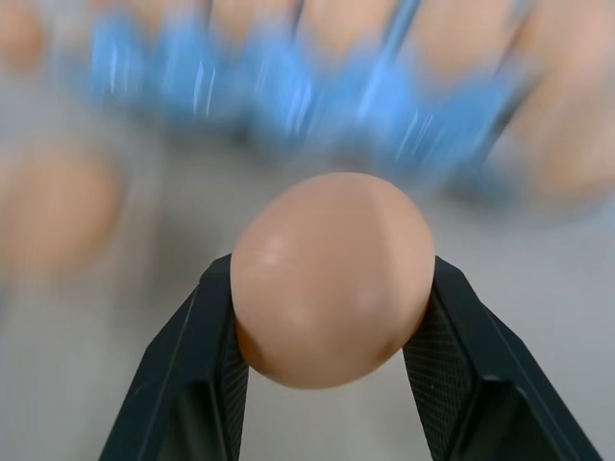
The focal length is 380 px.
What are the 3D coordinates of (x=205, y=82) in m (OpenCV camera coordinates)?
(-0.045, -0.066, 0.173)

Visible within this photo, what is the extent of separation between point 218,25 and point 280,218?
0.147 metres

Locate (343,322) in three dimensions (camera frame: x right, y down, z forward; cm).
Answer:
(0.7, 1.6, 6.2)

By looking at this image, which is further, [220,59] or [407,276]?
[220,59]

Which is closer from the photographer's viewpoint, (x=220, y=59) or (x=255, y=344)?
(x=255, y=344)

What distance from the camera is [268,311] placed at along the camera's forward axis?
6.4 centimetres

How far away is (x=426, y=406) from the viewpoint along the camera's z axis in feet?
0.237

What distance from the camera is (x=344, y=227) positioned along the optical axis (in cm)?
6.6

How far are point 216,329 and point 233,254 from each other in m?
0.016

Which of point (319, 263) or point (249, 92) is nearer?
point (319, 263)

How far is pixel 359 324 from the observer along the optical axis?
0.205 ft

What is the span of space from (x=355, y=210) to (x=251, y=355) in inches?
1.26

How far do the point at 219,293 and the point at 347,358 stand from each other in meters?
0.026

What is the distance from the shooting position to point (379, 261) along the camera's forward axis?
64 millimetres

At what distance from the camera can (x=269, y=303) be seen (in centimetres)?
6.4

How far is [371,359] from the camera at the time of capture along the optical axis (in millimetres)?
66

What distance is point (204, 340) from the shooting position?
0.060 meters

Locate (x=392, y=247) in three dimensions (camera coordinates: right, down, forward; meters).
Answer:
(0.015, 0.003, 0.065)

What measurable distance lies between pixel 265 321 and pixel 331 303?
0.012 metres

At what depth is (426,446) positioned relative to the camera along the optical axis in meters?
0.067
